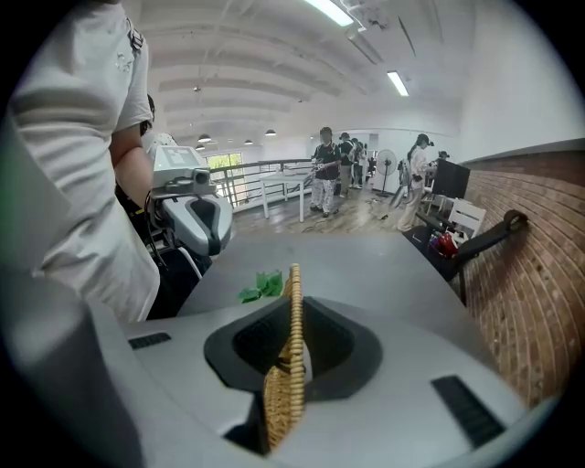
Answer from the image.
What's the camera depth reading for the surface at (214, 306) (meters)? approx. 0.31 m
From the camera's point of view, which is nearer: the surface at (365, 297) or the surface at (414, 202)? the surface at (365, 297)
The surface at (414, 202) and the surface at (362, 223): distance (meters)? approx. 1.02 m
depth from camera for the surface at (362, 223)
I need it in meters. approx. 2.46 m
Check: the surface at (287, 191) nearer than 1.9 m to camera? no
